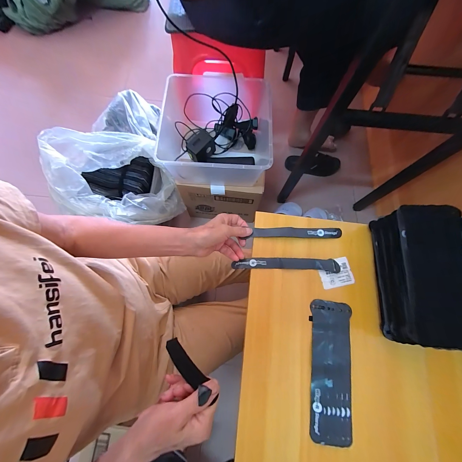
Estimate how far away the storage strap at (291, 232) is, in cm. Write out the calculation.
Opposite edges: (240, 237), (340, 236)
True span ≈ 18.9 cm
Span in pixels = √((340 − 240)² + (237 − 236)²) = 100 px
Focal length ≈ 210 px
Distance = focal length × true span ÷ span in pixels = 210 × 18.9 ÷ 100 = 39.7 cm
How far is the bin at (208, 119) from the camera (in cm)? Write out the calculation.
Opposite edges: (157, 133), (272, 133)
True span ≈ 34.5 cm
Span in pixels = 272 − 157 = 115 px
Distance = focal length × true span ÷ span in pixels = 210 × 34.5 ÷ 115 = 63.0 cm
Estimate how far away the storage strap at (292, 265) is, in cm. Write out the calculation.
Opposite edges: (231, 264), (340, 266)
True span ≈ 19.8 cm
Span in pixels = √((340 − 231)² + (266 − 264)²) = 109 px
Distance = focal length × true span ÷ span in pixels = 210 × 19.8 ÷ 109 = 38.1 cm
